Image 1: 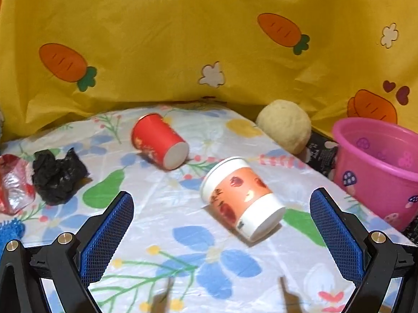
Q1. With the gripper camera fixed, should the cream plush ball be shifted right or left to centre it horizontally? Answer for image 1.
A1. left

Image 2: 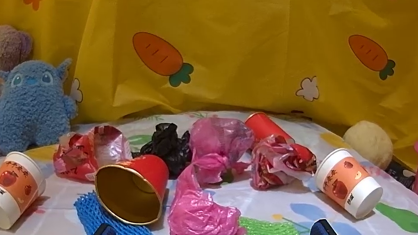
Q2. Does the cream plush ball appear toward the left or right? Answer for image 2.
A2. right

